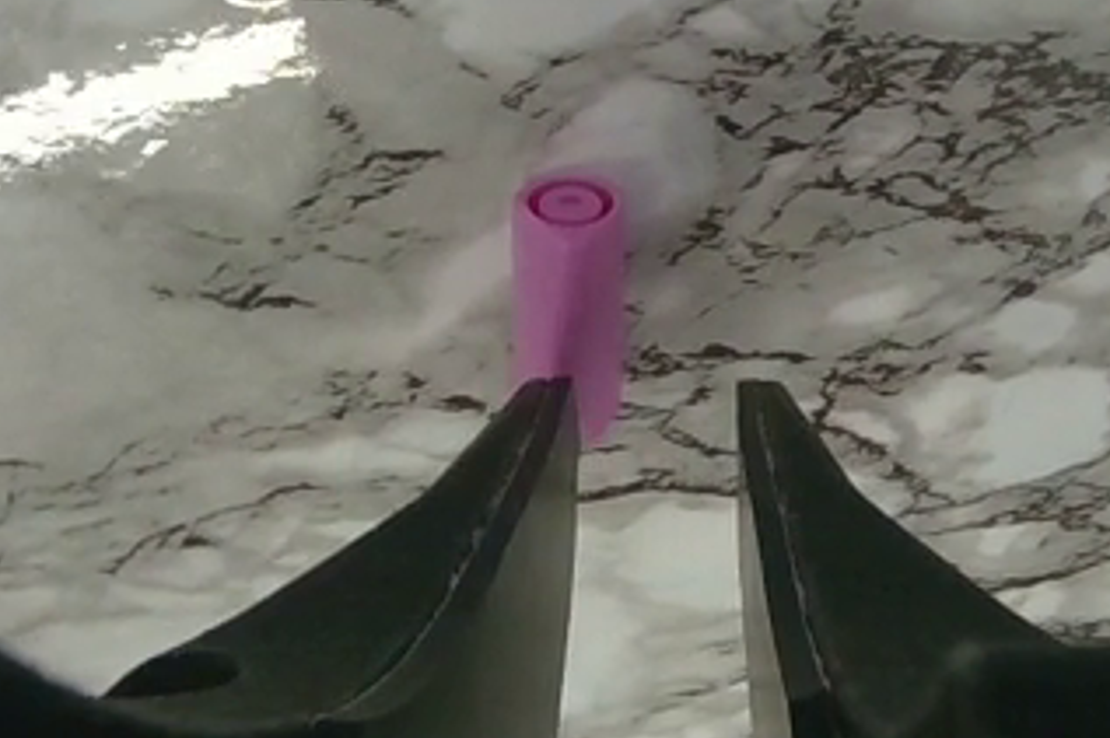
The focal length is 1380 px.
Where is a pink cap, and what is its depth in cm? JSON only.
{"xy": [572, 250], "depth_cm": 14.9}
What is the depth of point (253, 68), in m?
0.139
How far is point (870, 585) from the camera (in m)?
0.088
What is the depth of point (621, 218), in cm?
15.2
